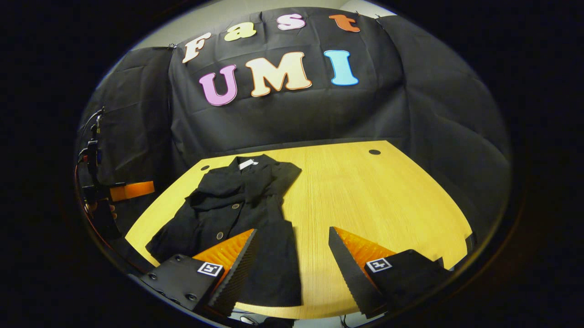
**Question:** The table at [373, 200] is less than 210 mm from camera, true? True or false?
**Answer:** False

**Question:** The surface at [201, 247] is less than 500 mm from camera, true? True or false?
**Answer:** True

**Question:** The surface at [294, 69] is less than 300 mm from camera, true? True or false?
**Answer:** False

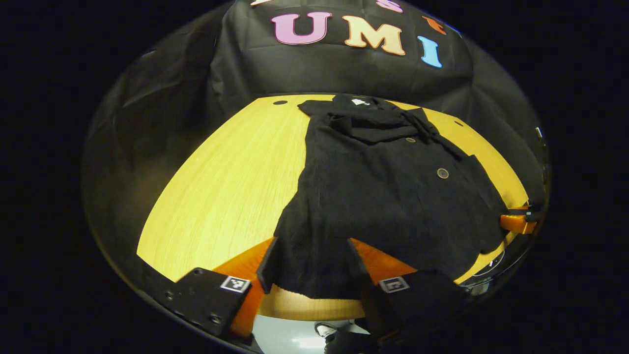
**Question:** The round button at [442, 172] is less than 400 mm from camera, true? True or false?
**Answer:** True

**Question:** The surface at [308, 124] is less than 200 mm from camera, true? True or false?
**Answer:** False

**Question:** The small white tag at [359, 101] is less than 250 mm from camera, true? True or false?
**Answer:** False

